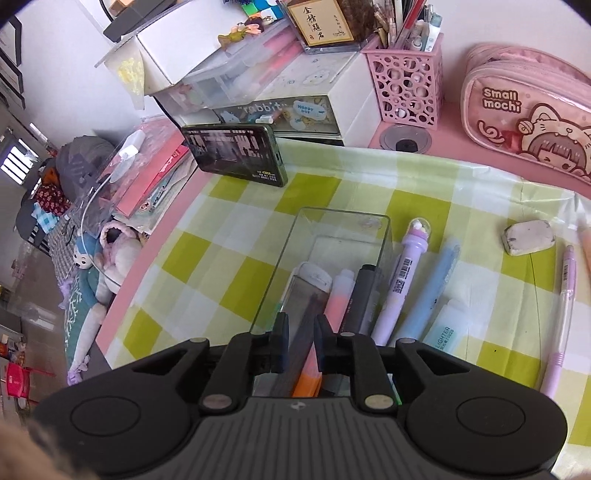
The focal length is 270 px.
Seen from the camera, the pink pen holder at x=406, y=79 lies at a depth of 22 cm.
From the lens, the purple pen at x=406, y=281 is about 19 cm away.
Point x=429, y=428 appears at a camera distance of 4 cm.
